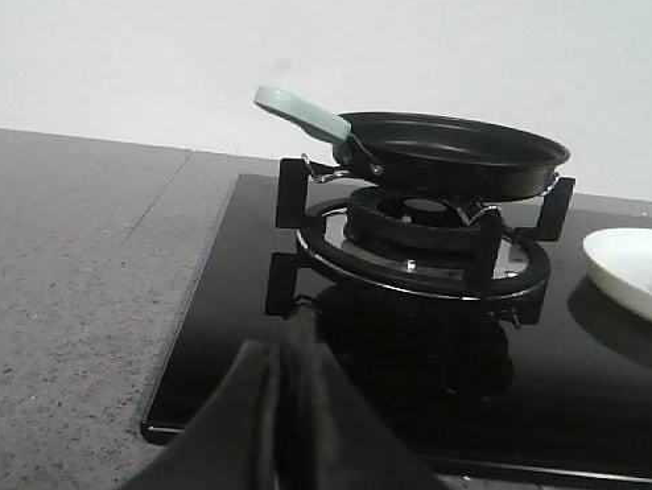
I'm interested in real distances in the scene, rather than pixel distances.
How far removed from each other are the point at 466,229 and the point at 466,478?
0.19 m

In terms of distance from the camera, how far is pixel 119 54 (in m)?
0.67

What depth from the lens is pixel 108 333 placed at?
322 mm

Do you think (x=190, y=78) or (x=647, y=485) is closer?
(x=647, y=485)

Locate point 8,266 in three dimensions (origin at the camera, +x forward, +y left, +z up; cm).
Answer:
(38.1, 18.9, -1.3)

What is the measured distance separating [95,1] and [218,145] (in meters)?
0.19

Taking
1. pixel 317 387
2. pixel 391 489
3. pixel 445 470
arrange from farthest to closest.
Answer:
pixel 445 470 > pixel 317 387 > pixel 391 489

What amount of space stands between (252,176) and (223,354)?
0.34 m

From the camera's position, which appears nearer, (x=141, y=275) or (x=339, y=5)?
(x=141, y=275)

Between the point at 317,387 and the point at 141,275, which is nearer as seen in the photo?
the point at 317,387

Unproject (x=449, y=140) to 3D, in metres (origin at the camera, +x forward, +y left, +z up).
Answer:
(0.521, -0.097, 0.083)

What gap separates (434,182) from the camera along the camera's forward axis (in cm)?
38.5

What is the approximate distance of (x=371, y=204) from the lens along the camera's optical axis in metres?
0.45

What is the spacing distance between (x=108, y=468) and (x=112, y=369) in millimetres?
67

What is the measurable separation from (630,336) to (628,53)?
1.391 feet

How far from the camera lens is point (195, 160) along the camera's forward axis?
2.222 ft

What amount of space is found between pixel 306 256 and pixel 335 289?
50 mm

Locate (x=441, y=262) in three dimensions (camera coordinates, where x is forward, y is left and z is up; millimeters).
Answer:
(425, -74, -11)

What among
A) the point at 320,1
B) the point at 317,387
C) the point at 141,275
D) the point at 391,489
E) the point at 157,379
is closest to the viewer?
the point at 391,489

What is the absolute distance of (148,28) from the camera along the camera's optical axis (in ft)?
2.18

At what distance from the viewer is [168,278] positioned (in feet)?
1.29

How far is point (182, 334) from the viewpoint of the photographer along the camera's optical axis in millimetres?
325

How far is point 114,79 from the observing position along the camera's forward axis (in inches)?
26.87
